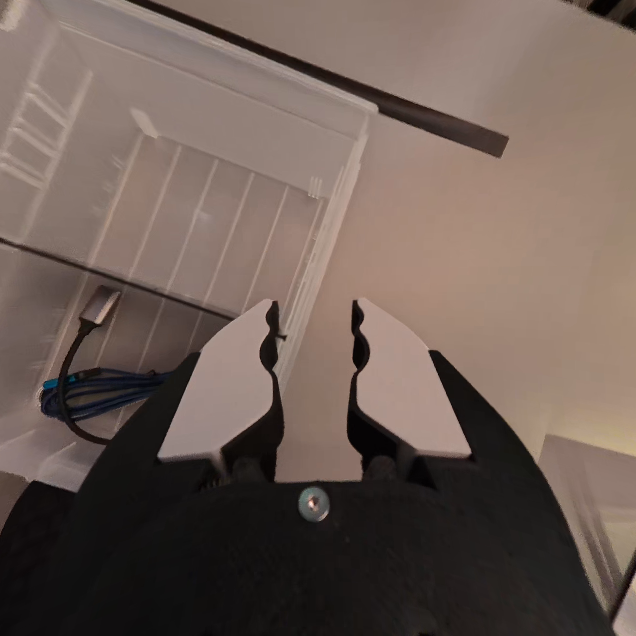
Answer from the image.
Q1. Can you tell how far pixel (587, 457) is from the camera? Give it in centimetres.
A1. Roughly 29.7cm.

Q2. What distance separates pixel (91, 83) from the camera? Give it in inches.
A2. The camera is 7.6in from pixel (91, 83).

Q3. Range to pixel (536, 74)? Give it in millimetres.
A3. About 269mm.

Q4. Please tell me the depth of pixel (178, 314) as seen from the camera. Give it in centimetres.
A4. Somewhere near 23.9cm.

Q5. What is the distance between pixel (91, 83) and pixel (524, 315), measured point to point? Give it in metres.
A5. They're about 0.410m apart.

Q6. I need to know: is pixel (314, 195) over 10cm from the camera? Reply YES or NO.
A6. YES

